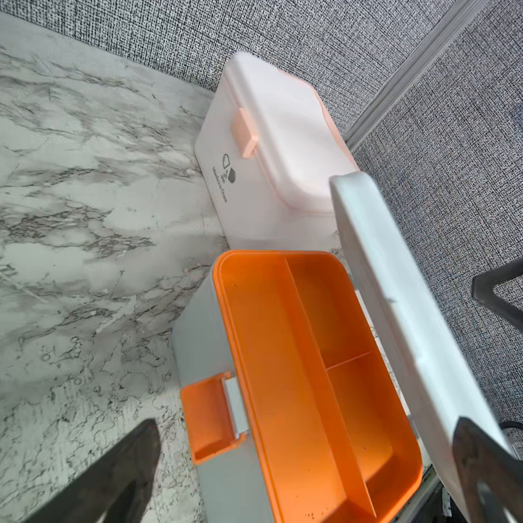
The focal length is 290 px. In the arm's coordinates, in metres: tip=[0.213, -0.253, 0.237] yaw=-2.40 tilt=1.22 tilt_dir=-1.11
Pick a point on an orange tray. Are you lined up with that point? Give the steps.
Orange tray: pixel (293, 362)
Spot straight below the gripper: (133, 477)
Gap right in the image ~ 0.076 m
Gap up in the image ~ 0.071 m
Image right, in the arm's axes = (cos(yaw), sin(yaw)) = (cos(-2.40), sin(-2.40)) = (-0.737, -0.675)
Image up, in the arm's axes = (-sin(yaw), cos(yaw)) = (0.675, -0.737)
Move = gap right * image right + gap up * image up = 0.076 * (-0.737, -0.675) + 0.071 * (0.675, -0.737) = (-0.008, -0.104) m
Target = tip + move = (0.213, -0.253) + (-0.008, -0.104) = (0.205, -0.357) m
Distance to move = sqrt((-0.008)**2 + (-0.104)**2) = 0.104 m
Lined up (within 0.02 m)? 0.104 >= 0.02, so no
